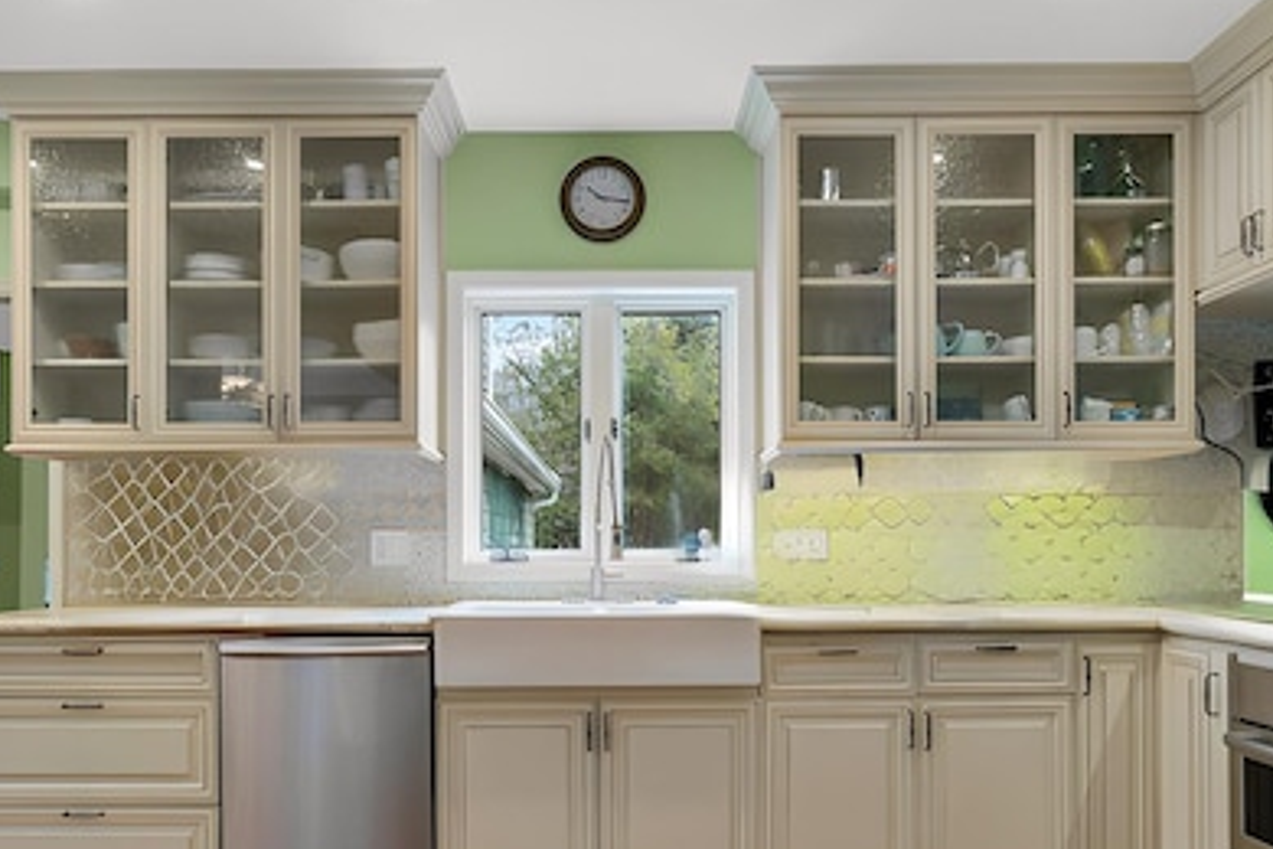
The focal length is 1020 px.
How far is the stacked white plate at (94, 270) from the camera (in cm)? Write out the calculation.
Edges: (53, 272), (126, 272)
True size ≈ 22.8 cm
Size in the image = 126 - 53 = 73 px
Distance from the camera = focal length × true size / size in the image = 1020 × 22.8 / 73 = 318.6 cm
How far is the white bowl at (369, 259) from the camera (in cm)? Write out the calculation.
Edges: (337, 258), (400, 258)
True size ≈ 19.6 cm
Size in the image = 400 - 337 = 63 px
Distance from the camera = focal length × true size / size in the image = 1020 × 19.6 / 63 = 317.3 cm
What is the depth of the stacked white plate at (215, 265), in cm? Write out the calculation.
Edges: (184, 265), (246, 266)
True size ≈ 19.2 cm
Size in the image = √((246 - 184)² + (266 - 265)²) = 62 px
Distance from the camera = focal length × true size / size in the image = 1020 × 19.2 / 62 = 315.9 cm
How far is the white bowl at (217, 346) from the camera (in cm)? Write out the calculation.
Edges: (189, 346), (250, 346)
True size ≈ 18.7 cm
Size in the image = 250 - 189 = 61 px
Distance from the camera = focal length × true size / size in the image = 1020 × 18.7 / 61 = 312.7 cm
